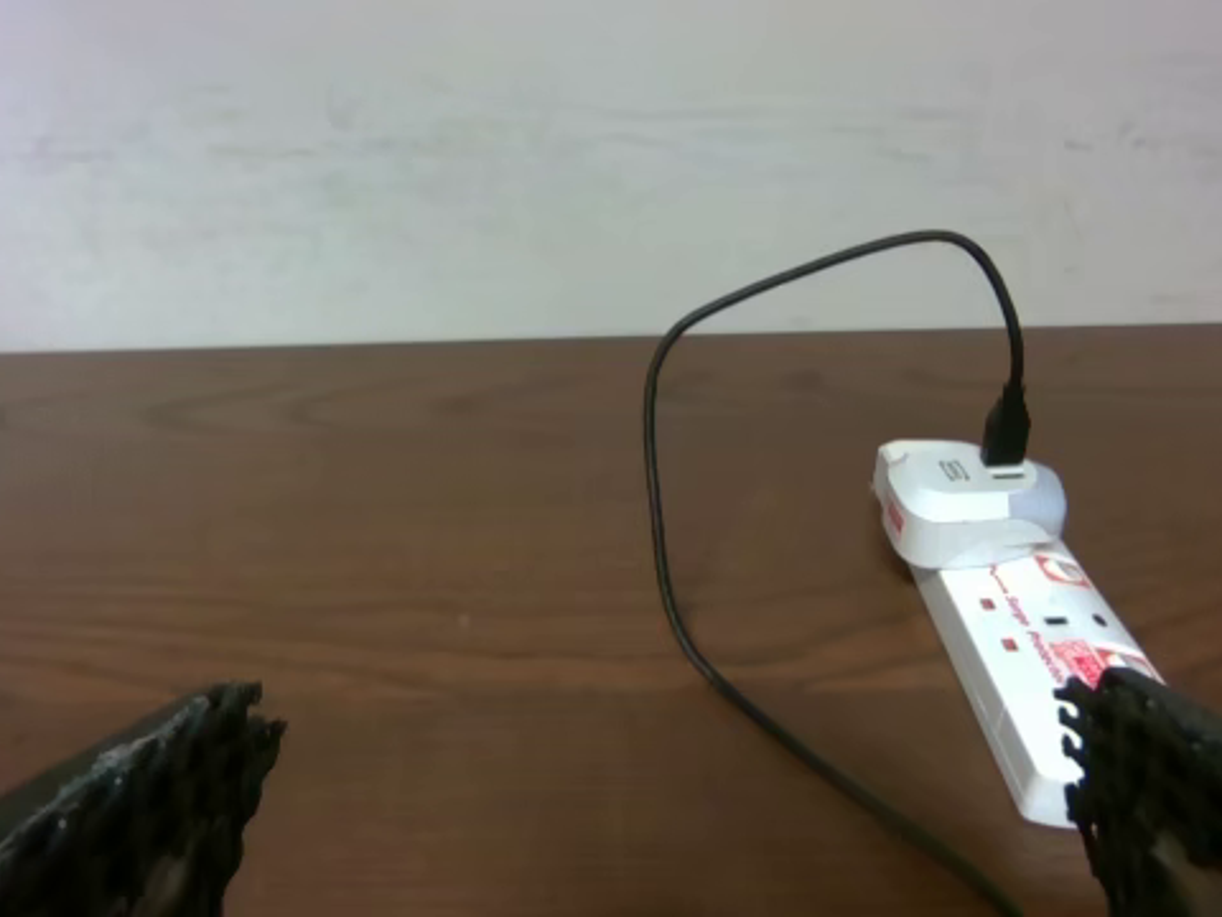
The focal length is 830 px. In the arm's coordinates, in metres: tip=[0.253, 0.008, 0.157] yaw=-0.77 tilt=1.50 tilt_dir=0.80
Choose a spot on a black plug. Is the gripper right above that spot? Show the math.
Black plug: pixel (1004, 444)
Where the gripper would land: below the picture
Error right in the picture ≈ 0.142 m
Error up in the picture ≈ 0.234 m
Picture right, in the arm's axes = (cos(yaw), sin(yaw)) = (cos(-0.77), sin(-0.77)) = (0.718, -0.696)
Picture up, in the arm's axes = (-sin(yaw), cos(yaw)) = (0.696, 0.718)
Move = error right × picture right + error up × picture up = 0.142 × (0.718, -0.696) + 0.234 × (0.696, 0.718) = (0.265, 0.069) m
Goal = tip + move = (0.253, 0.008) + (0.265, 0.069) = (0.518, 0.077) m
Distance to move = √(0.265² + 0.069²) = 0.274 m
Lined up (within 0.02 m)? 0.274 ≥ 0.02, so no
